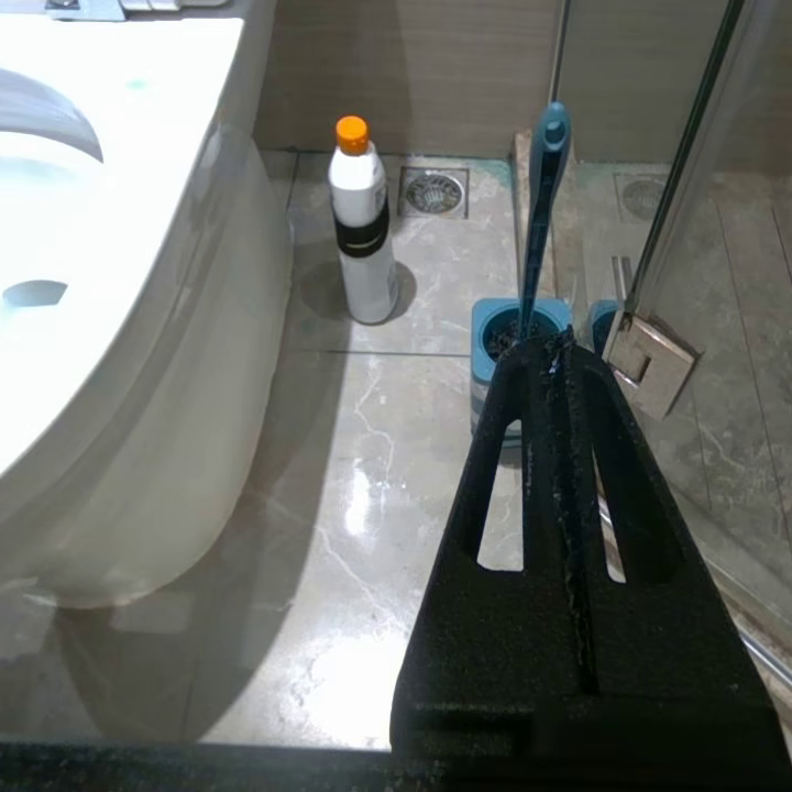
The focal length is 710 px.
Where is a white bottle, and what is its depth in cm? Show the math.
Location: (358, 172)
Opposite edges: (335, 223), (389, 215)
Size in the image = sqrt((389 - 335)**2 + (223 - 215)**2) = 55 px
Physical size ~ 5.5 cm
Distance from the camera = focal length * physical size / size in the image = 710 * 5.5 / 55 = 71.0 cm
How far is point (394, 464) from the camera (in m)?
0.765
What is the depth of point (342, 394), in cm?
80.0
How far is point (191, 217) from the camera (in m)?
0.455
